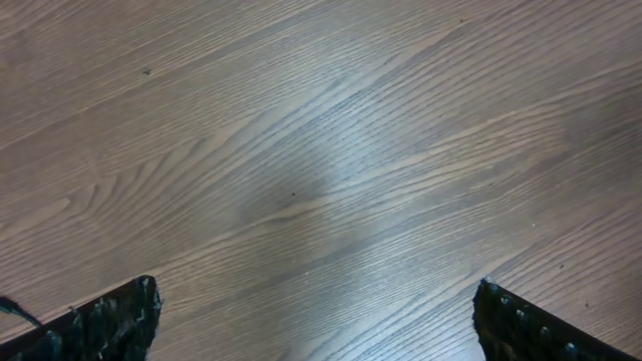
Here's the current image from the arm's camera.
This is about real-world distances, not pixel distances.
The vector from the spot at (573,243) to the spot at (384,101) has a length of 30 cm.
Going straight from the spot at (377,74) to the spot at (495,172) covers 19 cm.
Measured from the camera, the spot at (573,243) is 40 cm away.
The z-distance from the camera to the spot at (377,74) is 40 cm.
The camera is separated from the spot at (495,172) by 40 cm.
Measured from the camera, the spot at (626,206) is 40 cm away.
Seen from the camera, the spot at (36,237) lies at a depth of 40 cm.
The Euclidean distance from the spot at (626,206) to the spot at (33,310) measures 75 cm.
